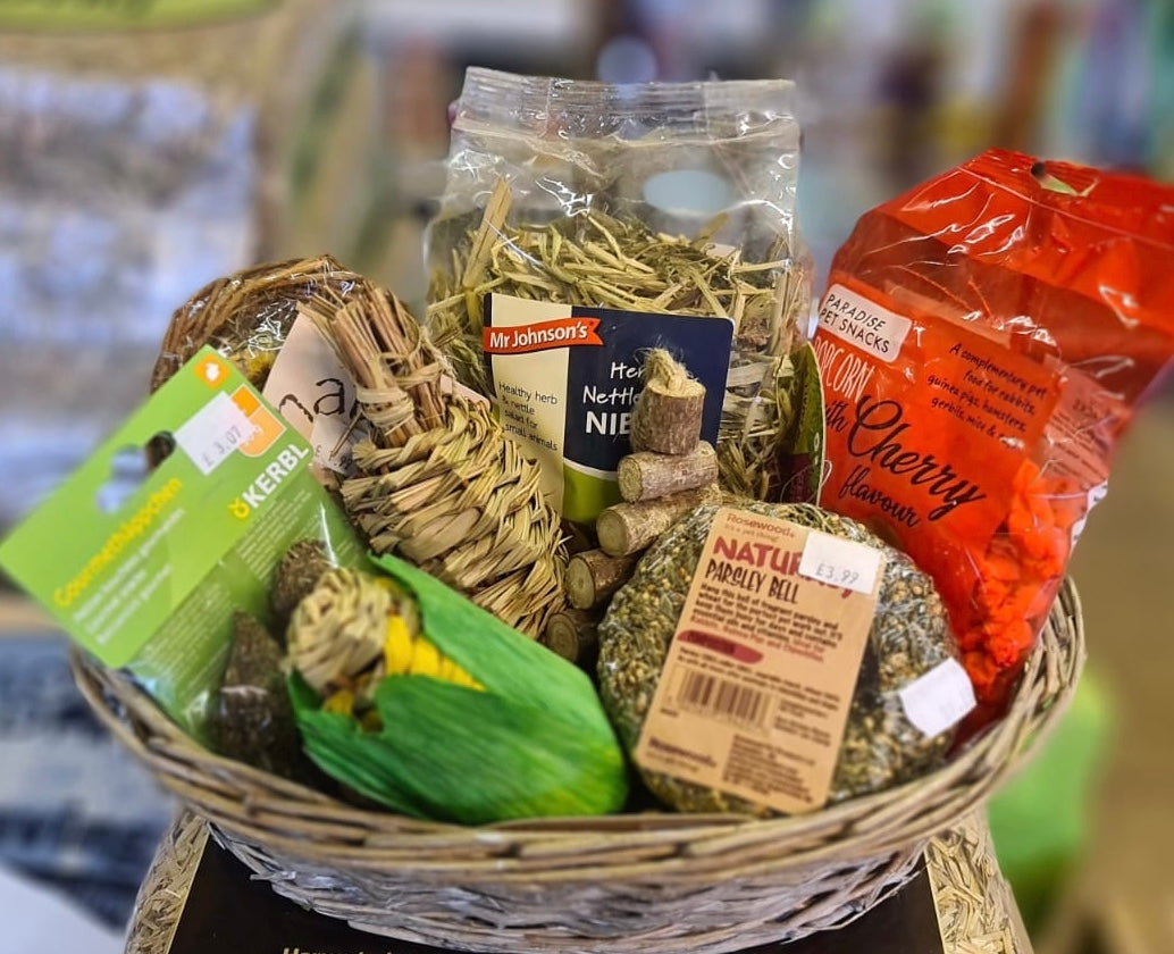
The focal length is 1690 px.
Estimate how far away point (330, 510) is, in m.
0.574
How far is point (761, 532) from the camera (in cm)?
56.5
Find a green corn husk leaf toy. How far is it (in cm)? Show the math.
Position in the image: (455, 711)
Opposite edges: (288, 638), (625, 788)
Span in pixels = √((625 - 288)² + (788 - 638)²) = 369 px
True span ≈ 11.4 cm
Depth = focal length · true span / span in pixels = 1690 · 11.4 / 369 = 52.2 cm
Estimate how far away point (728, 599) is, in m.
0.555
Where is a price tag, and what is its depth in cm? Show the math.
Position in the image: (840, 562)
Opposite edges: (803, 551), (878, 574)
Span in pixels = √((878 - 803)² + (574 - 551)²) = 78 px
True span ≈ 2.6 cm
Depth = focal length · true span / span in pixels = 1690 · 2.6 / 78 = 56.3 cm
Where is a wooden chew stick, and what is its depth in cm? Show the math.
Position in the image: (647, 519)
Opposite edges: (598, 540), (720, 490)
Span in pixels = √((720 - 598)² + (540 - 490)²) = 132 px
True span ≈ 4.6 cm
Depth = focal length · true span / span in pixels = 1690 · 4.6 / 132 = 58.9 cm
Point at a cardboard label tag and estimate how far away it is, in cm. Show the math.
Position in the image: (760, 668)
Opposite edges: (738, 794), (783, 521)
Span in pixels = √((783 - 738)² + (794 - 521)²) = 277 px
True span ≈ 8.8 cm
Depth = focal length · true span / span in pixels = 1690 · 8.8 / 277 = 53.7 cm
